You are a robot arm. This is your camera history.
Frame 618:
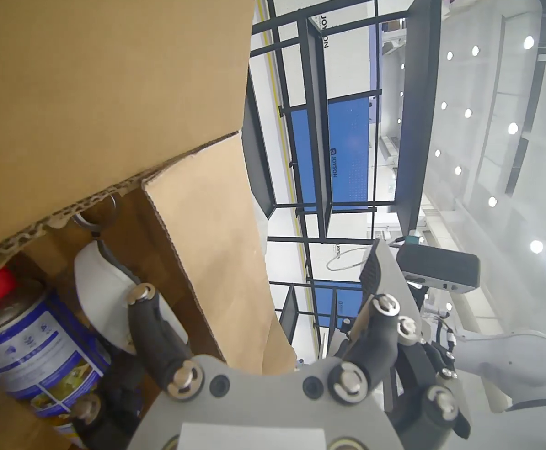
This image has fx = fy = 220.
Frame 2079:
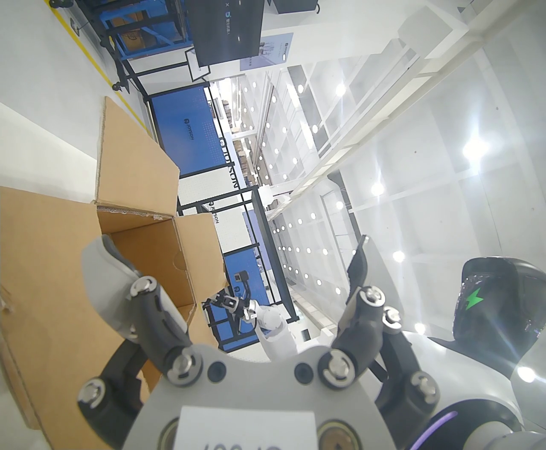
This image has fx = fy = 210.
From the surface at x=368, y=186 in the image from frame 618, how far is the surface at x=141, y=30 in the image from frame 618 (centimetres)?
Straight line: 319.1 centimetres.

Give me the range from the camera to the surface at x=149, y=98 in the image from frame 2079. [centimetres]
Around 327.6 centimetres.

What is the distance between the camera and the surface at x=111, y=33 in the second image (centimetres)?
I'd estimate 194.4 centimetres.

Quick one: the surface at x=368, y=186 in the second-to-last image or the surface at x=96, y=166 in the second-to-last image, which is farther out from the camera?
The surface at x=368, y=186 in the second-to-last image is further away.

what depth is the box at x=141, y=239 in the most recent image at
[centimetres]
It's 49.0 centimetres away.

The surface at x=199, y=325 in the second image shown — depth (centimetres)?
The surface at x=199, y=325 in the second image shown sits about 46.2 centimetres away.

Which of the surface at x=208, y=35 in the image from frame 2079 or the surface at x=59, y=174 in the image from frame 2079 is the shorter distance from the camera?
I'd say the surface at x=59, y=174 in the image from frame 2079.

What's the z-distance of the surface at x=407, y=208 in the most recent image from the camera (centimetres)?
Around 424.5 centimetres.

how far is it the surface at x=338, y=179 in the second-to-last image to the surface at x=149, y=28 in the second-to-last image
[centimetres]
~311.7 centimetres

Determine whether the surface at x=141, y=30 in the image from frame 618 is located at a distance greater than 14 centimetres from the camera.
No

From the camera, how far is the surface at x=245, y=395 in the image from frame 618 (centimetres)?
5.2 centimetres from the camera.

